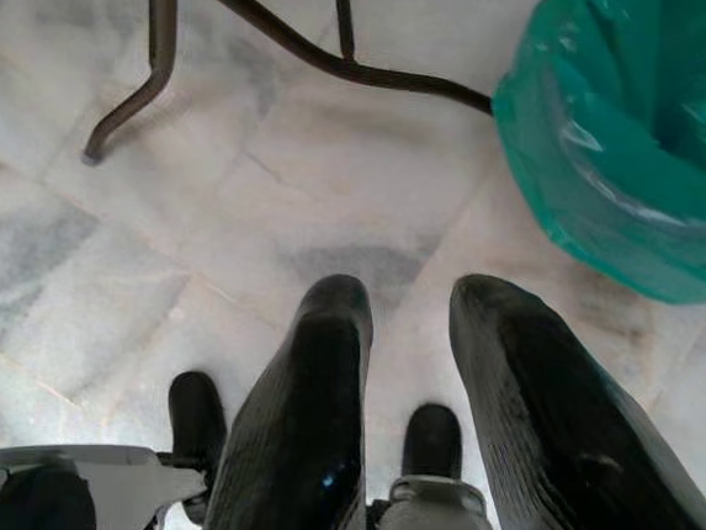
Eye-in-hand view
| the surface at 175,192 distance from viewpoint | 0.744 m. |
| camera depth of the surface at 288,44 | 0.526 m. |
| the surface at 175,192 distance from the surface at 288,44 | 0.320 m. |
